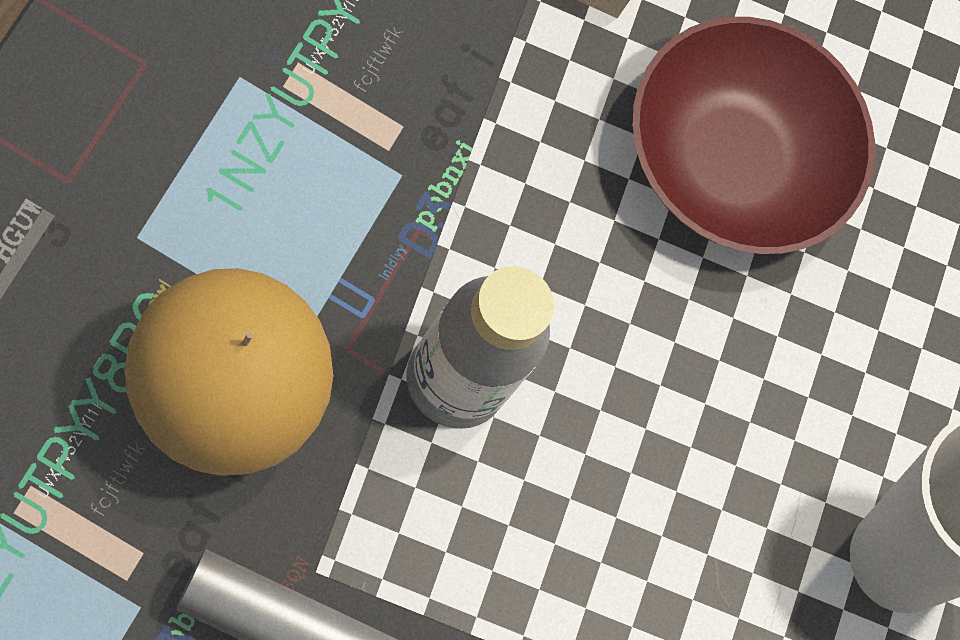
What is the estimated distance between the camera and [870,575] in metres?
1.34

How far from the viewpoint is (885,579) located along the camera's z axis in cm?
132.5

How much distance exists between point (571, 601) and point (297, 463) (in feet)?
0.41

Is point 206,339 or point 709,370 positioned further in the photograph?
point 709,370

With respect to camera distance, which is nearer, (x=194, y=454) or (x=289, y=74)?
(x=194, y=454)

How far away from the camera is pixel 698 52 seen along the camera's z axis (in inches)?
54.83

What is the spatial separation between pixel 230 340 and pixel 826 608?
11.23 inches

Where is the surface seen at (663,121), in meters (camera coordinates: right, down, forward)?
(0.079, -0.085, 1.391)

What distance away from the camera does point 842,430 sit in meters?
1.38

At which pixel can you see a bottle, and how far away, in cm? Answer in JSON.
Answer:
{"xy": [481, 347], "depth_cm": 125.9}

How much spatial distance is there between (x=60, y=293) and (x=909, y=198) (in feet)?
1.23

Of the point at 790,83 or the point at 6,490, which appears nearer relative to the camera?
the point at 6,490

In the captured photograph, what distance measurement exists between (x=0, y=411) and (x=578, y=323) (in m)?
0.25

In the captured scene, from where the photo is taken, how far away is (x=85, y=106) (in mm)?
1340

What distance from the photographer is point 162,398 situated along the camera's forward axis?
4.090ft

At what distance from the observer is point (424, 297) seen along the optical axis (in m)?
1.35

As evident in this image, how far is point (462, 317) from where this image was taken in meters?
1.26

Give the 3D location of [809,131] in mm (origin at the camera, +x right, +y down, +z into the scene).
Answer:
(143, -82, 1406)
